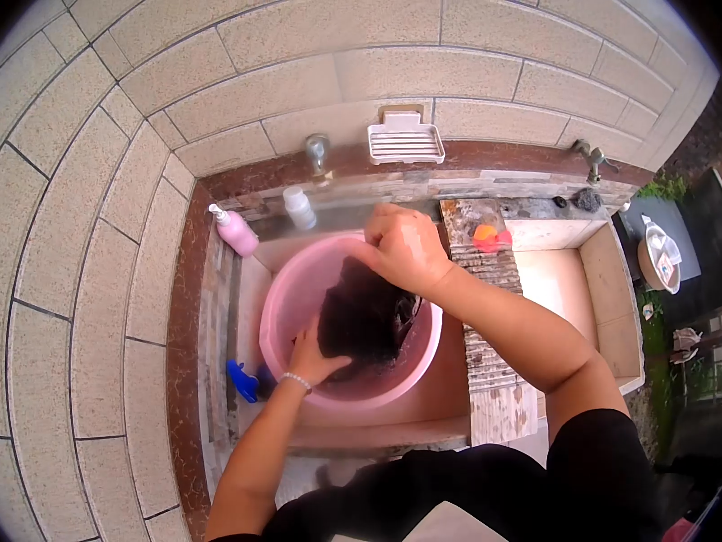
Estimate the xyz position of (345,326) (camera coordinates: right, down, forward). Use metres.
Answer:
(-0.033, 0.119, 0.586)

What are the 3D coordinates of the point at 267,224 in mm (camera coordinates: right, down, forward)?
(-252, -129, 723)

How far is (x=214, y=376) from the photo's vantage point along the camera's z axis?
516mm

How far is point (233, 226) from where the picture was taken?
57.6 cm

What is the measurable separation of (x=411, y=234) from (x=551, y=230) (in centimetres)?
66.0

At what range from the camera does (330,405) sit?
607 mm

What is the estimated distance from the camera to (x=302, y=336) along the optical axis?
514 millimetres

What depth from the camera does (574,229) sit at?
67.1cm

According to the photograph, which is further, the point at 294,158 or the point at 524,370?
the point at 294,158

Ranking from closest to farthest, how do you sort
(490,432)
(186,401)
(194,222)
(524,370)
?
1. (524,370)
2. (186,401)
3. (490,432)
4. (194,222)

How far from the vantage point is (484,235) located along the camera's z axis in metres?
0.592

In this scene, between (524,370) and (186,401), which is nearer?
(524,370)

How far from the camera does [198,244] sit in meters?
0.525

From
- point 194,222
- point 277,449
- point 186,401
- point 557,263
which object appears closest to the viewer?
point 277,449

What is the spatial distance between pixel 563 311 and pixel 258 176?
50.78 inches

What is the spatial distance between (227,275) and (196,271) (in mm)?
133

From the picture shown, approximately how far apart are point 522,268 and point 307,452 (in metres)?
0.999

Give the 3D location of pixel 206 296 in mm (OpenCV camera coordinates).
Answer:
(-336, 53, 538)

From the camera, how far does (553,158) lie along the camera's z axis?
1.657 ft

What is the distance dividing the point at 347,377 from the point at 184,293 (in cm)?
39.1

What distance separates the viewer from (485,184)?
62.1 centimetres

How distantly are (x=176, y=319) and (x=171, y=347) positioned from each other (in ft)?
0.181
